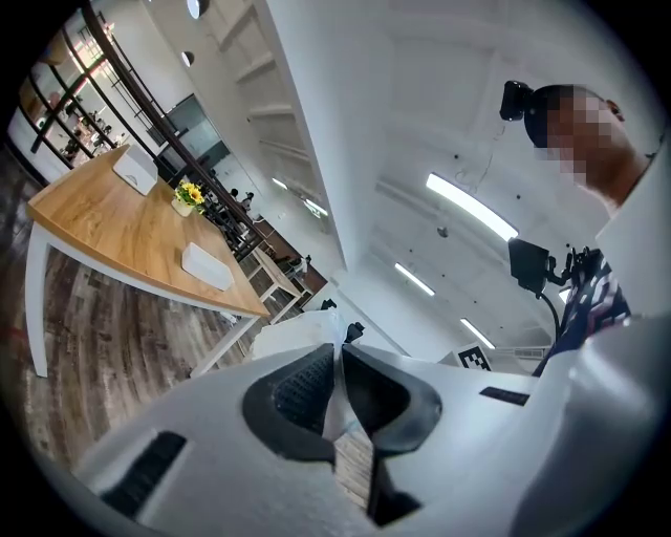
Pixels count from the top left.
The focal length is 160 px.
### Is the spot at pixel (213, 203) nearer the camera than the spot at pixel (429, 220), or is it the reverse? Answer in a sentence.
Between the spot at pixel (213, 203) and the spot at pixel (429, 220), the one closer to the camera is the spot at pixel (429, 220).

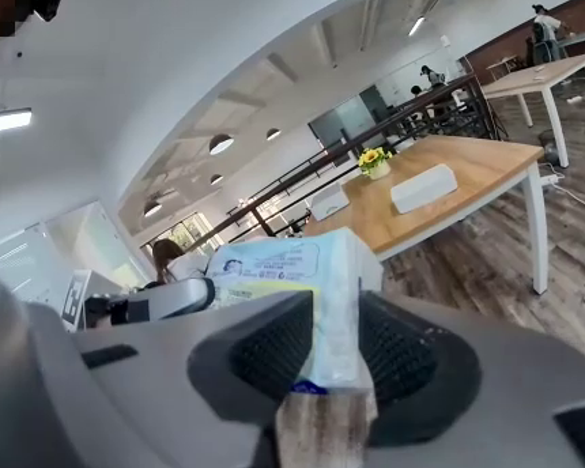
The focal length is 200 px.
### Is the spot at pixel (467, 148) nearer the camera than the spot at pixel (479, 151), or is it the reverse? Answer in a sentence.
Between the spot at pixel (467, 148) and the spot at pixel (479, 151), the one closer to the camera is the spot at pixel (479, 151).

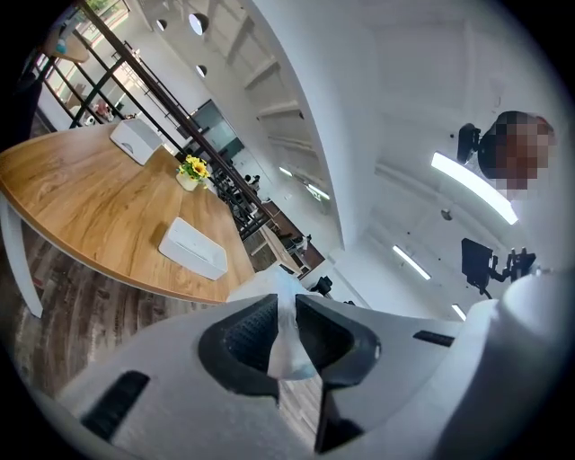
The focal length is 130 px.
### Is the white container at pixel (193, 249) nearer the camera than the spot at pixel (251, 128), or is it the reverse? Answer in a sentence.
Between the white container at pixel (193, 249) and the spot at pixel (251, 128), the one closer to the camera is the white container at pixel (193, 249).

